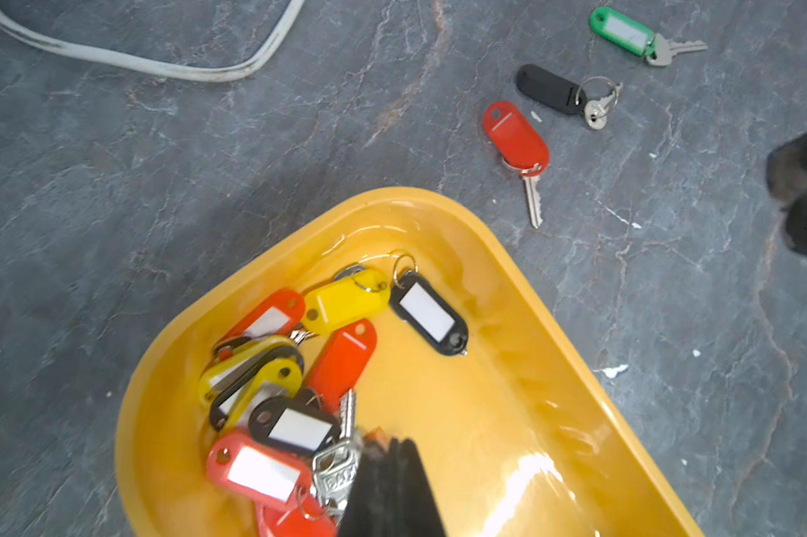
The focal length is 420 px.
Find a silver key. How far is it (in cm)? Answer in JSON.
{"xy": [665, 49], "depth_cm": 29.6}
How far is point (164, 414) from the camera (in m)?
0.170
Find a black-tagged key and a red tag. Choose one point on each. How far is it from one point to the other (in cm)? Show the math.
Black-tagged key: pixel (418, 303), depth ≈ 22.5 cm
Red tag: pixel (347, 352), depth ≈ 21.5 cm
Difference across the image ≈ 4.3 cm
Depth difference = 22.5 − 21.5 = 1.0 cm
Distance = √(difference across the image² + depth difference²) = √(4.3² + 1.0²) = 4.4 cm
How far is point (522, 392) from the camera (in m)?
0.222
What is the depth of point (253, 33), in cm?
25.6
